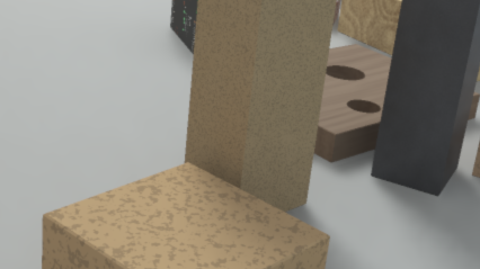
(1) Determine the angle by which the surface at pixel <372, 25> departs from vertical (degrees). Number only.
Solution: 0
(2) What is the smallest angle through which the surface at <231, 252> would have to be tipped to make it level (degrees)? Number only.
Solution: 0
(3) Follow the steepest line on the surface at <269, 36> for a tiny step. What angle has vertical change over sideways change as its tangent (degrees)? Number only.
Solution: 90
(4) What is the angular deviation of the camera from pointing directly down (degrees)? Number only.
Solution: 66
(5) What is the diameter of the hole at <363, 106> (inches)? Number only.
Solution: 0.8
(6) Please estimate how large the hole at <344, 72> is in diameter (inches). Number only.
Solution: 1.1
